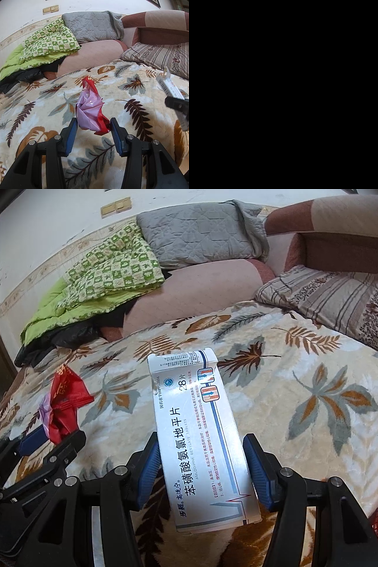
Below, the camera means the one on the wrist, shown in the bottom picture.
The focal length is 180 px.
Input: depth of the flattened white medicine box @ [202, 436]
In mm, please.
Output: 104 millimetres from the camera.
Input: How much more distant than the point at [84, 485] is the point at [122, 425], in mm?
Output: Looks like 180 millimetres.
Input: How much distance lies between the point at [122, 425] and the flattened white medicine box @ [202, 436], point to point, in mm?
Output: ~178 millimetres
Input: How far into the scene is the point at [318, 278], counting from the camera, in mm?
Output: It's roughly 456 millimetres from the lens.
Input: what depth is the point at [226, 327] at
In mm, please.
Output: I'd say 457 millimetres.
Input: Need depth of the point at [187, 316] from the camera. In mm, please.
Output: 663 millimetres.
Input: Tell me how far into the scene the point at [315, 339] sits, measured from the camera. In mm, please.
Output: It's about 315 millimetres away.
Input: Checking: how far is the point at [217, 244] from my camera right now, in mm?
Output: Its depth is about 651 millimetres.
